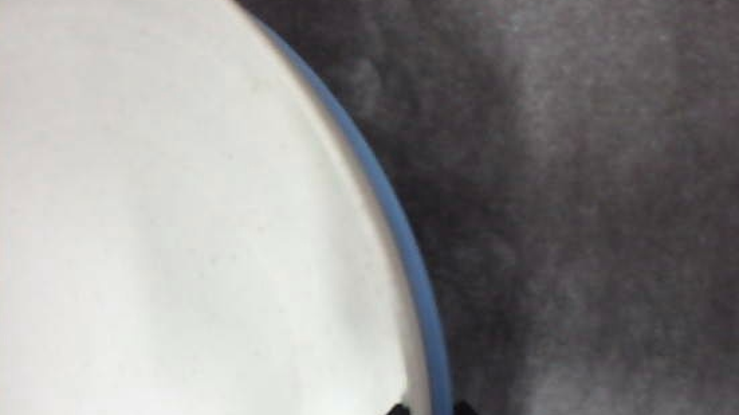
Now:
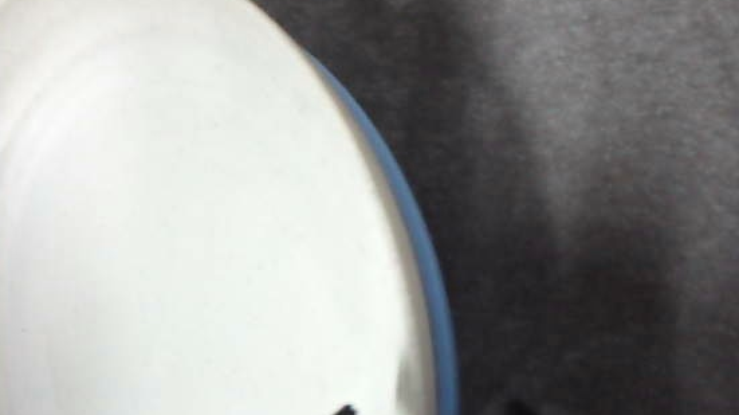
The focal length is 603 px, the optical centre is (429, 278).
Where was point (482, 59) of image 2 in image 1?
out of view
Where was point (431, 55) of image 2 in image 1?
out of view
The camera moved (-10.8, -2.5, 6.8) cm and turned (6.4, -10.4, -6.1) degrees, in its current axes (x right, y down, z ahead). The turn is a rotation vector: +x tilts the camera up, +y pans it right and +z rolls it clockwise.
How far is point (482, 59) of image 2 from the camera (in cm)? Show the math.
Same point in image 1: out of view, so can't triangulate
Depth ≈ 14.2 cm
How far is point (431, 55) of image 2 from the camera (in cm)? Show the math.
Same point in image 1: out of view, so can't triangulate
Depth ≈ 14.8 cm
